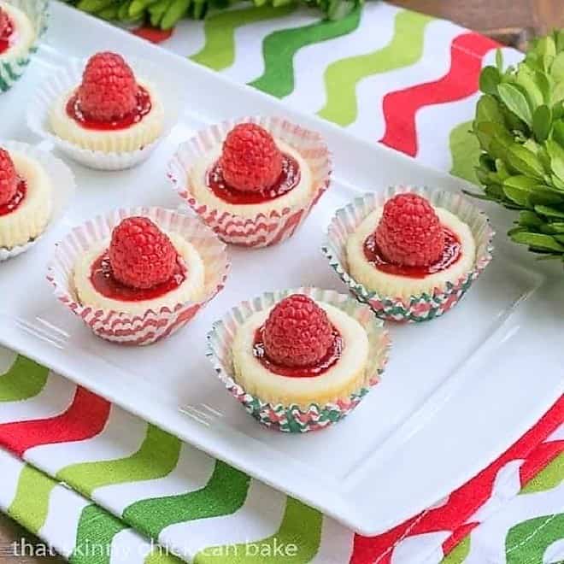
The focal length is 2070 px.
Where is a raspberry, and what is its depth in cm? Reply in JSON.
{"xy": [297, 332], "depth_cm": 53.9}
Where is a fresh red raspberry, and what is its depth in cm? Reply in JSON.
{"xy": [410, 232], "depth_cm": 57.0}
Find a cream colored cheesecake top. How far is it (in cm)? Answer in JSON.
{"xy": [309, 385], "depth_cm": 54.3}
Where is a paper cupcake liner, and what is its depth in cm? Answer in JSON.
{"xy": [294, 411], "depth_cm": 53.7}
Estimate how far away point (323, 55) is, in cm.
68.8
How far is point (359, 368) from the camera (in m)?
0.55
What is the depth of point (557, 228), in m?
0.57
